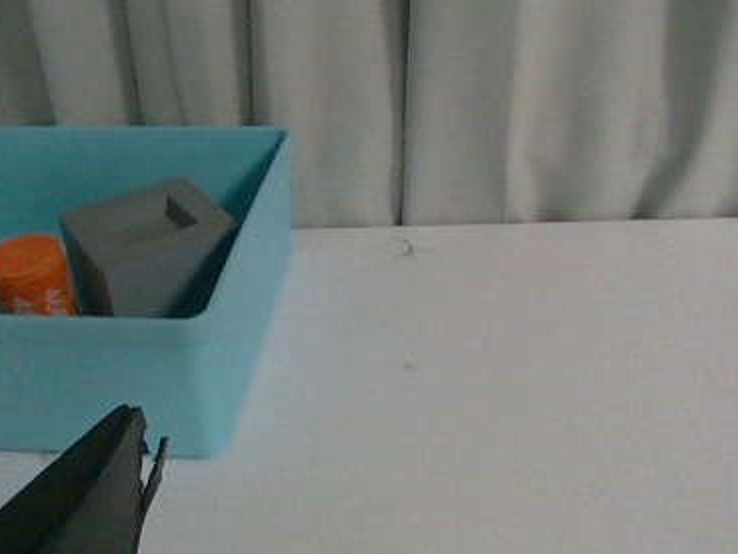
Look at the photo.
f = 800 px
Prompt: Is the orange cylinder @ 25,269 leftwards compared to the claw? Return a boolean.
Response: true

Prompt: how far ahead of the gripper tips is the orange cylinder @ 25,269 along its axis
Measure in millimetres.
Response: approx. 308 mm

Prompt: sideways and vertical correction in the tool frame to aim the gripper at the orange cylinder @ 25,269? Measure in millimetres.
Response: left by 208 mm, down by 176 mm

